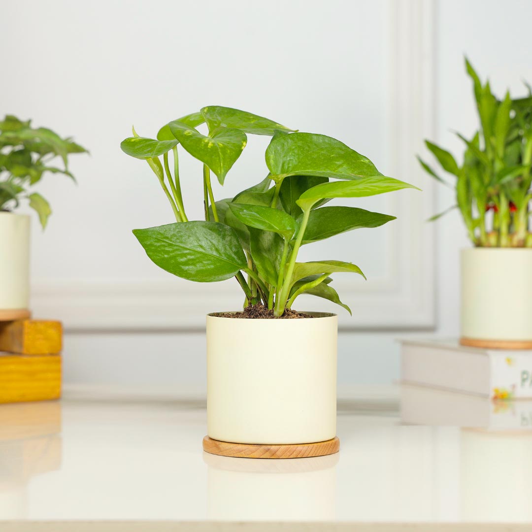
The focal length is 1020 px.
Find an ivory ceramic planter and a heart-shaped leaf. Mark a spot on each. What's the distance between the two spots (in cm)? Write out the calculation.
Ivory ceramic planter: at (272, 380), depth ≈ 79.5 cm
Heart-shaped leaf: at (351, 189), depth ≈ 74.2 cm
Gap in the image plane ≈ 15.6 cm
Depth gap = 79.5 − 74.2 = 5.3 cm
Total distance = √(gap in the image plane² + depth gap²) = √(15.6² + 5.3²) = 16.5 cm
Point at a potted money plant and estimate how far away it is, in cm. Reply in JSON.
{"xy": [265, 268], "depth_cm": 81.1}
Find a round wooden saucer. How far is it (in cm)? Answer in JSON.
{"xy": [271, 449], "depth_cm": 80.2}
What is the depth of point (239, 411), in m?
0.804
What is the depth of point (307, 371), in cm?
80.2
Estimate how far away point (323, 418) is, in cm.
81.7
